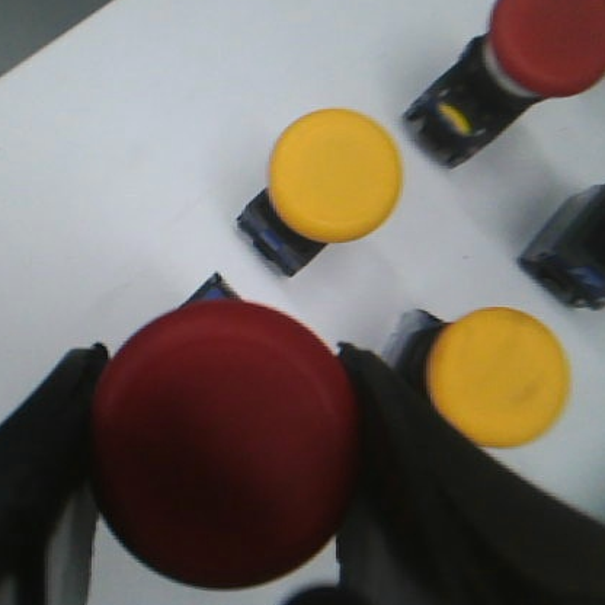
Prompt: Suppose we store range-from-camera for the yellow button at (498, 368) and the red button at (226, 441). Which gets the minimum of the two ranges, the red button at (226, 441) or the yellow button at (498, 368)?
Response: the red button

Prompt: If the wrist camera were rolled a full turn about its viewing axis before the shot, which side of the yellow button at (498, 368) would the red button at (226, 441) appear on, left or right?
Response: left

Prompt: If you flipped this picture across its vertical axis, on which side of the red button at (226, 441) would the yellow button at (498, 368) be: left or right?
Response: left

